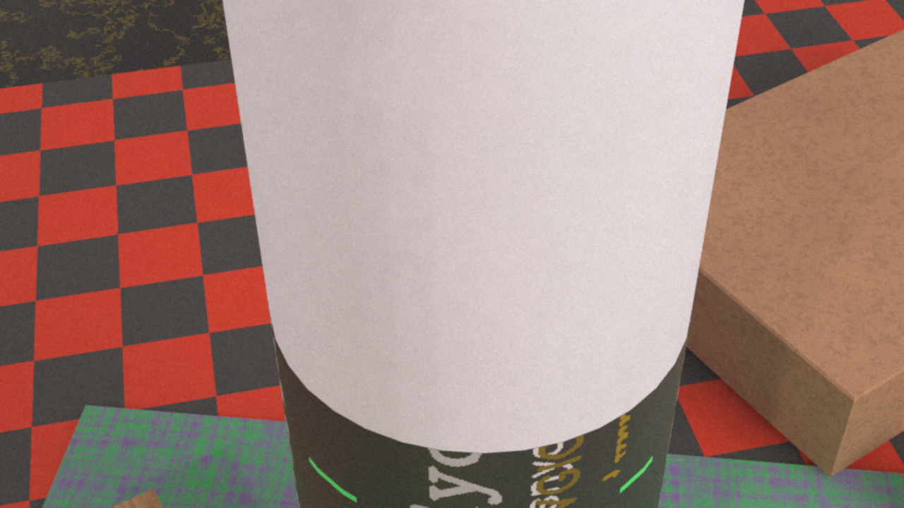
Query: Tell me how far it is between the spot at pixel (587, 428) and the spot at pixel (902, 253). In centimeters, please. Number only.
Result: 24.6
Query: Tell me how far it is between the spot at pixel (797, 206) and the spot at pixel (285, 160). In centimeters, please. Number only.
Result: 29.7
Query: Tell me how far it is between the spot at pixel (195, 94) and the spot at pixel (885, 355). In centimeters, please. Number only.
Result: 33.2
Query: Range to the spot at pixel (587, 428), in centimeters? Number only.
Result: 23.8
Query: Which object has the greater depth, the spot at pixel (195, 94) or the spot at pixel (285, 160)?
Result: spot at pixel (195, 94)
Query: the spot at pixel (25, 231) further than 100 cm from cam
Result: No.
